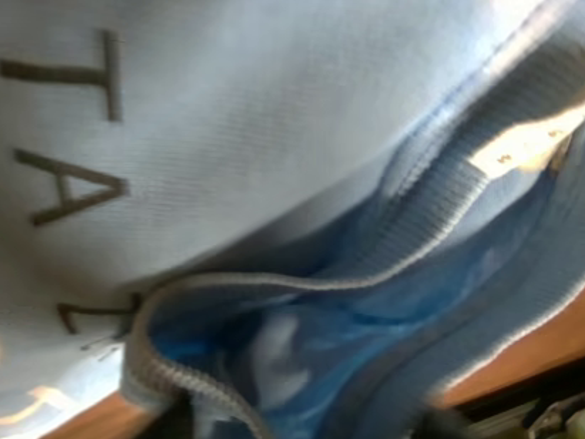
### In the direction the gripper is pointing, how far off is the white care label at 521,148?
About 1.0 centimeters

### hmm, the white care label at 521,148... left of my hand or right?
Right

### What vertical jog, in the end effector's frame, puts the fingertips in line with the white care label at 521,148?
Up: 5.3 centimeters

